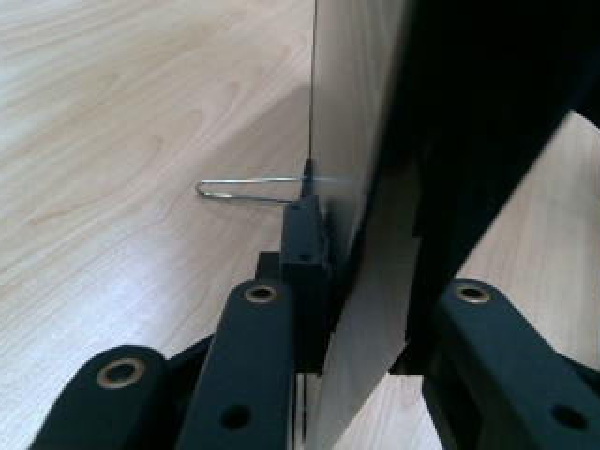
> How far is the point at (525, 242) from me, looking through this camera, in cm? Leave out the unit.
34.4
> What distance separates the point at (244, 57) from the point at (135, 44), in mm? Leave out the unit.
90
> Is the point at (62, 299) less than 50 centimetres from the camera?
yes
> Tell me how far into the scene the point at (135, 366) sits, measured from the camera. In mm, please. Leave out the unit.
61
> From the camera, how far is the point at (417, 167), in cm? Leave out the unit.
4.9
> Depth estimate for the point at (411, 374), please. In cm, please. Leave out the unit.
8.5
